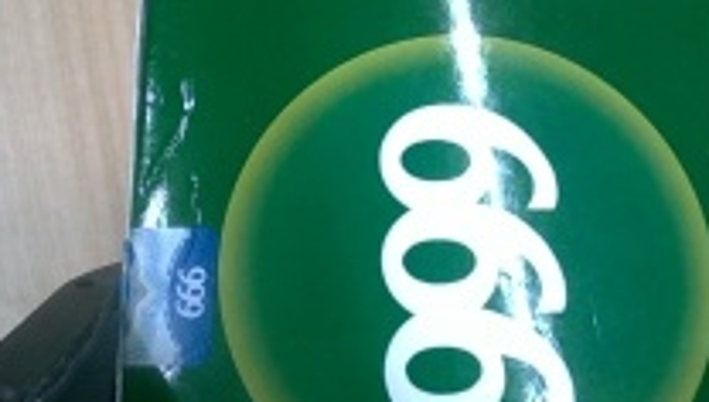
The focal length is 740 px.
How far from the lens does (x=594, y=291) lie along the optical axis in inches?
3.23

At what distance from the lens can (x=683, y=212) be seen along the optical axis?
0.084 metres

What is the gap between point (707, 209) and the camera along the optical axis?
0.085 metres

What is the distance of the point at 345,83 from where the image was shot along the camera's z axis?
8.8 centimetres

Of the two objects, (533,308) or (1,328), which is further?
(1,328)

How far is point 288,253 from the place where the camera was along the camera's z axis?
83 millimetres

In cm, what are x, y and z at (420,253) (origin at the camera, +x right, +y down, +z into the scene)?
(0.8, 0.6, 8.3)

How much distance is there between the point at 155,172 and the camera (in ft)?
0.282

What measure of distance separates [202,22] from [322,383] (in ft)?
0.146

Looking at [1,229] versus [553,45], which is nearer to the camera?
[553,45]

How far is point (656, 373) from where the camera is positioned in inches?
3.14

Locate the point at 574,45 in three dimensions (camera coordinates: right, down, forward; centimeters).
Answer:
(2.7, -1.9, 9.0)

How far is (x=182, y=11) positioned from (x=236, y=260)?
0.031 m

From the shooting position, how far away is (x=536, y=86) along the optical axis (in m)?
0.088

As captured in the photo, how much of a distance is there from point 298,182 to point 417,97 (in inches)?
0.68

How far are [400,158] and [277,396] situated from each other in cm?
3.0

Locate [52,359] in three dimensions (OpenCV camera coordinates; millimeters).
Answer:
(-28, 15, 70)

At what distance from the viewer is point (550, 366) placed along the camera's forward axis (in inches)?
3.14

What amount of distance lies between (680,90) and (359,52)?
0.127ft

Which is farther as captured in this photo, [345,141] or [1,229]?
[1,229]
